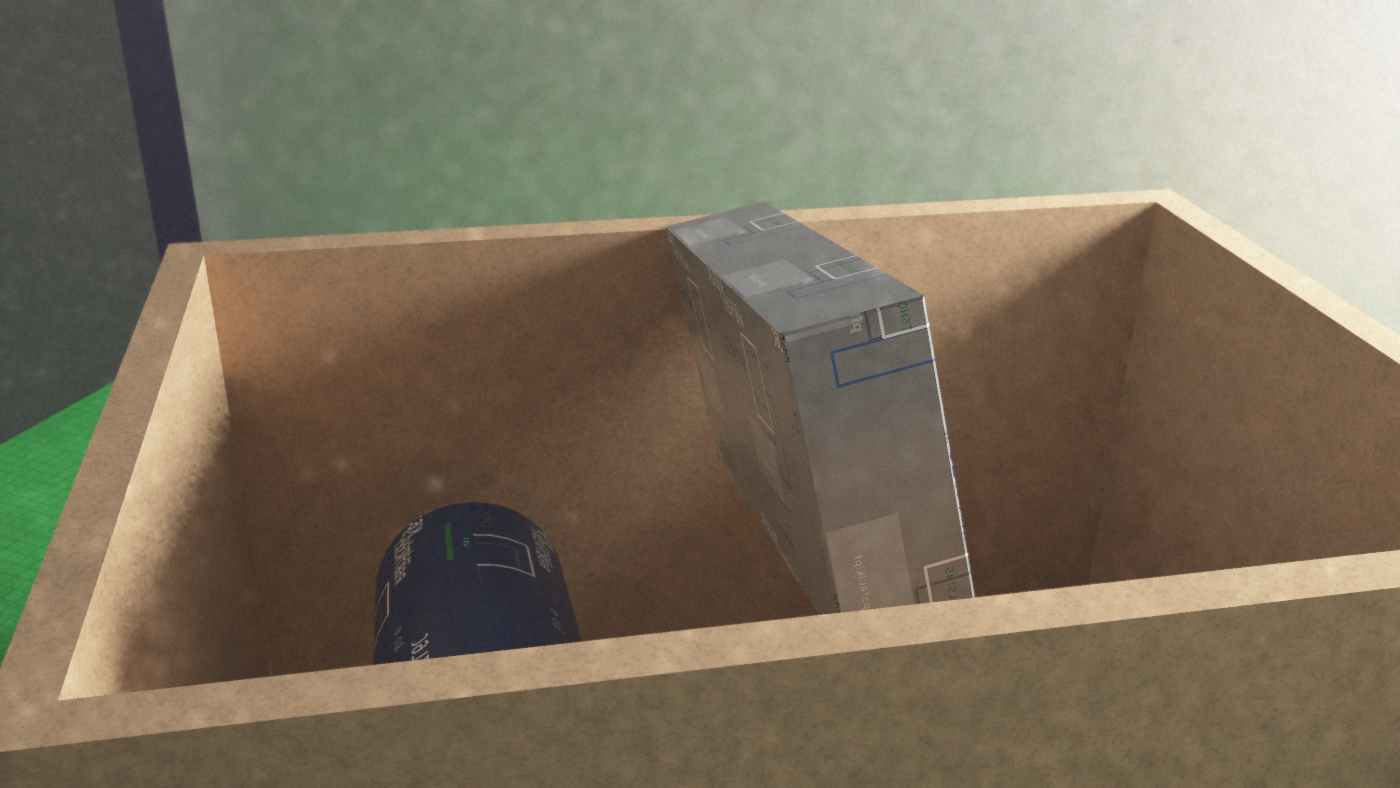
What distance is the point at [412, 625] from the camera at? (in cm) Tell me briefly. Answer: The point at [412, 625] sits about 39.9 centimetres away.
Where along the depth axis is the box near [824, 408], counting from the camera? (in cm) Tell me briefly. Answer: It's 33.9 centimetres away.
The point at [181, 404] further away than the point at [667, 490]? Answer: no
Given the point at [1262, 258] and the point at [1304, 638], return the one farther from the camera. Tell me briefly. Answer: The point at [1262, 258] is the farther one.
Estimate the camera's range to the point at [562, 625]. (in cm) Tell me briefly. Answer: About 40.9 centimetres.
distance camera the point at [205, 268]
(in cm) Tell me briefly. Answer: 46.3 centimetres, roughly.
